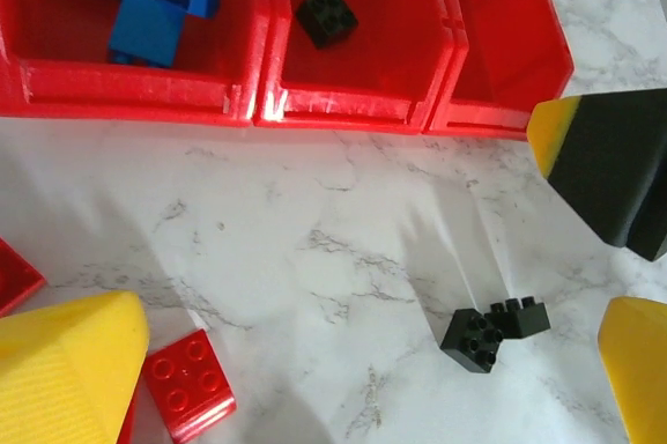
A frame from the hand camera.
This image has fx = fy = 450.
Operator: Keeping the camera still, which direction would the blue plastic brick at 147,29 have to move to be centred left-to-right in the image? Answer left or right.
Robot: right
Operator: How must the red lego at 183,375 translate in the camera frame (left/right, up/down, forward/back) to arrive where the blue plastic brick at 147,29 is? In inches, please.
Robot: left: 1.2; up: 6.8; forward: 1.1
